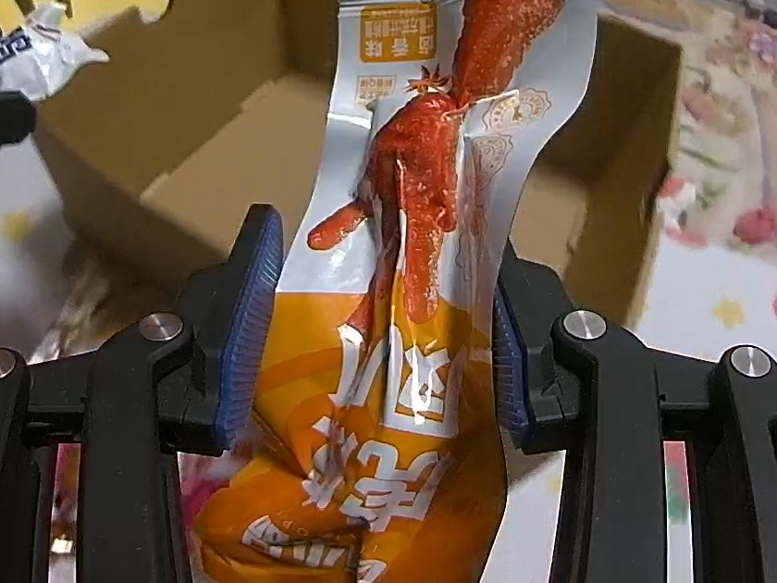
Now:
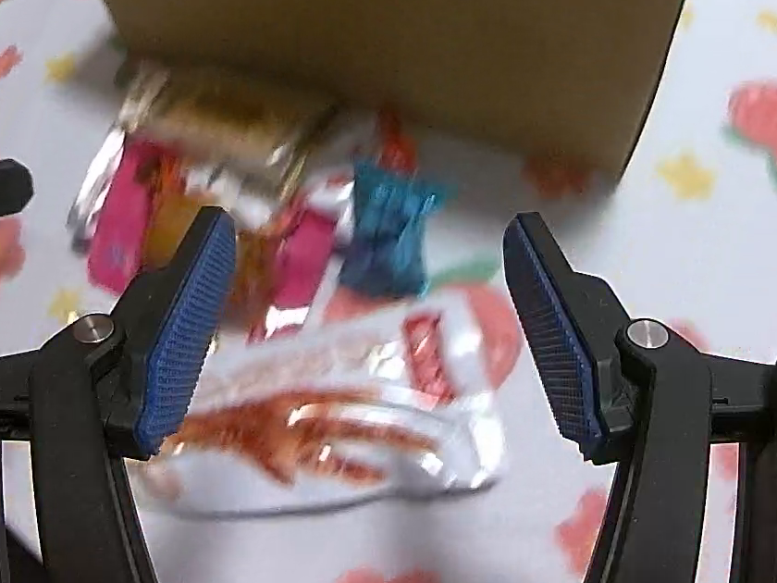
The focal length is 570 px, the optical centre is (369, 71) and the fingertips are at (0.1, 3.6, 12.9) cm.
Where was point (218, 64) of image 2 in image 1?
[160, 287]
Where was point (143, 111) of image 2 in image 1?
[82, 321]
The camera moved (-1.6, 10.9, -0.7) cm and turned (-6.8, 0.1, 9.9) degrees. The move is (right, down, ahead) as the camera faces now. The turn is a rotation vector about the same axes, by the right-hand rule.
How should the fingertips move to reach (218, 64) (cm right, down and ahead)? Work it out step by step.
Same point in image 1: (160, 287)
Lens distortion: too large to triangulate
Depth ≈ 30.8 cm
Right of the camera = (x - centre x) × depth / focal length = (218 - 369) × 30.8 / 570 = -8.2 cm
Down from the camera = (y - centre y) × depth / focal length = (64 - 71) × 30.8 / 570 = -0.4 cm
From the fingertips = (right, down, depth) - fingertips = (-8.2, -0.4, 30.8) - (0.1, 3.6, 12.9) = (-8.3, -4.0, 17.9) cm
If I closed now, would that point be between the fingertips? no
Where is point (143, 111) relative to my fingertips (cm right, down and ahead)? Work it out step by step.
Same point in image 1: (82, 321)
Lens distortion: too large to triangulate
Depth ≈ 28.9 cm
Right of the camera ≈ -12.1 cm
Down from the camera ≈ 2.2 cm
From the fingertips = (right, down, depth) - fingertips = (-12.1, 2.2, 28.9) - (0.1, 3.6, 12.9) = (-12.2, -1.4, 16.0) cm
If I closed now, would that point be between the fingertips? no
